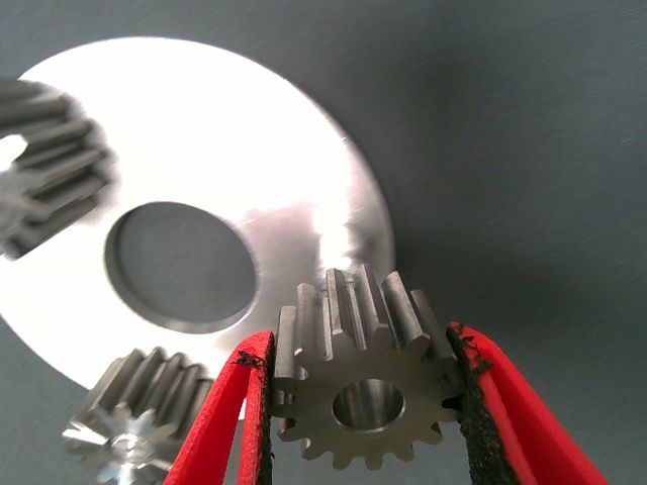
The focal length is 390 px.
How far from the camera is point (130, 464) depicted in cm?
12.5

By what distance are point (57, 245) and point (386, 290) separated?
10.7cm

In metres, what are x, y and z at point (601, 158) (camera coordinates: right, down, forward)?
(0.085, -0.025, 0.120)

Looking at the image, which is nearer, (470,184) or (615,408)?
(470,184)

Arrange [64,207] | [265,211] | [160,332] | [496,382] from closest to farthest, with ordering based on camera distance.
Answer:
[496,382]
[64,207]
[265,211]
[160,332]

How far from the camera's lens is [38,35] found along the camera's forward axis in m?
0.104

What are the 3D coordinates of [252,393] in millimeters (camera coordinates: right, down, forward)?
(-15, 30, 74)

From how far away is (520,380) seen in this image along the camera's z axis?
7.0cm

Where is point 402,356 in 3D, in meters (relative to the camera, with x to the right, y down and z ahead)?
(0.015, 0.024, 0.078)

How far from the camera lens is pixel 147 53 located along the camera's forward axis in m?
0.102

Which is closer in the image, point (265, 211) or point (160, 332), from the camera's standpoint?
point (265, 211)

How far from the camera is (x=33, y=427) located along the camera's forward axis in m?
0.169

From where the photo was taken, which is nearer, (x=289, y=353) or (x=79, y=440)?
(x=289, y=353)

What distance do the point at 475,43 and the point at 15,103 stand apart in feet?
0.392

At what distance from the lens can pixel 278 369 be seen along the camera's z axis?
0.081 metres

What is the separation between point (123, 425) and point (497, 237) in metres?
0.135

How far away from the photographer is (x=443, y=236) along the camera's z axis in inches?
5.03

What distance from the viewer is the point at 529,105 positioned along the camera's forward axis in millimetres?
113

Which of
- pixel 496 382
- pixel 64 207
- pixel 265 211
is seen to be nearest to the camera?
pixel 496 382

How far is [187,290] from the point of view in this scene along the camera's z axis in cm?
13.8

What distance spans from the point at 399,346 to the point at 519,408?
2.3cm

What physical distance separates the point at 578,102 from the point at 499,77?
0.026 meters

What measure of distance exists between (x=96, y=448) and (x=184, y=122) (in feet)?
0.350
